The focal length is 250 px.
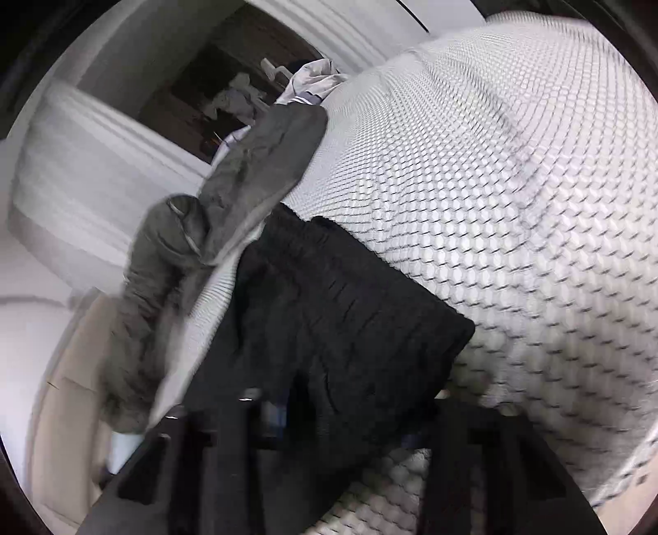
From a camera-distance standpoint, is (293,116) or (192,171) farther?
(192,171)

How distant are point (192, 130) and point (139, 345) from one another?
3663mm

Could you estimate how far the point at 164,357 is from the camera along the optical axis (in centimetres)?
74.2

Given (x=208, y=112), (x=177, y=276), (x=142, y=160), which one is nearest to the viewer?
(x=177, y=276)

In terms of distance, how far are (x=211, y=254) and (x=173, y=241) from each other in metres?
0.192

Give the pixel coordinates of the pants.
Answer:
(350, 309)

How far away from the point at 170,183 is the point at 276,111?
134.1 centimetres

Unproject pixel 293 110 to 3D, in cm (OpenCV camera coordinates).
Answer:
(-18.0, -69.9, 85.5)

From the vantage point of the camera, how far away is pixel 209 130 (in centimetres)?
304.1

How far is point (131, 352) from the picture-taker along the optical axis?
695 millimetres

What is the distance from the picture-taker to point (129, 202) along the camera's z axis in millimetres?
1611

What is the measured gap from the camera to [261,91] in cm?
311.3

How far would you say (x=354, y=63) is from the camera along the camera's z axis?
4.925 feet

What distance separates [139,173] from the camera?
1.519m

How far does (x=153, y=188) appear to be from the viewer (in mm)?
1640

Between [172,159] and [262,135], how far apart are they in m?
1.225

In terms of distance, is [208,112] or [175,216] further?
[208,112]

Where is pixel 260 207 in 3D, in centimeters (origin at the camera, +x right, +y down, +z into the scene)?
(-18.4, -17.9, 57.2)
